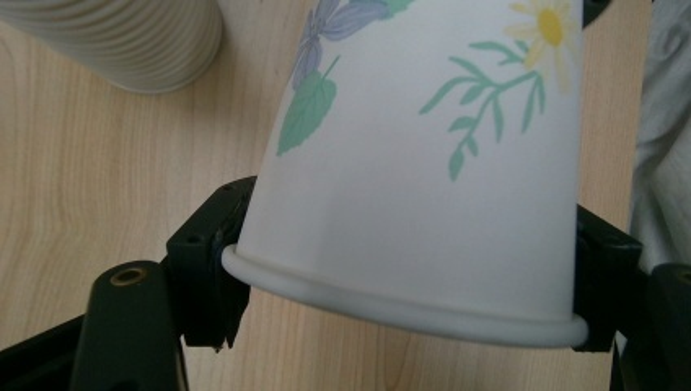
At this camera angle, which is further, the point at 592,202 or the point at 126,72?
the point at 592,202

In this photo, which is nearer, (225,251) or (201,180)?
(225,251)

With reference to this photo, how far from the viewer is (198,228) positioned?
7.1 centimetres

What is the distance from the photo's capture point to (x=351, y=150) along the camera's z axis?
0.184 ft

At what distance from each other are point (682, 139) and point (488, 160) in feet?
0.789

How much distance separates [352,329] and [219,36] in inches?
6.62

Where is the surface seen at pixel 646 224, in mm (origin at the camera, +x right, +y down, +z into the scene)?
(189, 18, 220)

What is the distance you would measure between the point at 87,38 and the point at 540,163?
0.479 ft

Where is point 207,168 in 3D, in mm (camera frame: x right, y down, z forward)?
(-72, -14, 184)

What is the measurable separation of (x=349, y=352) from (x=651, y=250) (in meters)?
0.195

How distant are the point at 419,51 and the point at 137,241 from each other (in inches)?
7.02

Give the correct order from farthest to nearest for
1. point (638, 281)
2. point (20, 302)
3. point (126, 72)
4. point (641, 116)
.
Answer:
point (641, 116) → point (20, 302) → point (126, 72) → point (638, 281)

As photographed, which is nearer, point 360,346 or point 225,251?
point 225,251

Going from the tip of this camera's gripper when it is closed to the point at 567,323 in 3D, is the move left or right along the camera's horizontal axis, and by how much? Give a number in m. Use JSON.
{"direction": "right", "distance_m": 0.026}

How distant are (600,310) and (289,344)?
15.3 centimetres

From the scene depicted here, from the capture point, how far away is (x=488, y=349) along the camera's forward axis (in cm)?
19.4

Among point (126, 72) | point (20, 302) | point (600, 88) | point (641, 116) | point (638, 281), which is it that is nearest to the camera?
point (638, 281)

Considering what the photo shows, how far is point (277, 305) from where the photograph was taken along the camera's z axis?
0.608ft

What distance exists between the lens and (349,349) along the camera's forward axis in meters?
0.188

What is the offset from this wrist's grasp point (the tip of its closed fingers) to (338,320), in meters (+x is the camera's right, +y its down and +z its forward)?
(-0.013, 0.059, 0.074)

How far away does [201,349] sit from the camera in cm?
18.2

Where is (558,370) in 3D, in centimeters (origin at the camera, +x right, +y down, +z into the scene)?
(11.9, 9.8, 19.7)

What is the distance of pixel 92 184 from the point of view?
0.588 feet

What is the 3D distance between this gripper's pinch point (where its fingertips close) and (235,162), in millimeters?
101

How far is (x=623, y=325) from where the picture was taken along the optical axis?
6.6cm

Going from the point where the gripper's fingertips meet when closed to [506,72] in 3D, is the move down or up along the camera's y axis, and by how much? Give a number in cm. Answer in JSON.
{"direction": "up", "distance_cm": 2.7}

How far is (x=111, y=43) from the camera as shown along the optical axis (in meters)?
0.128
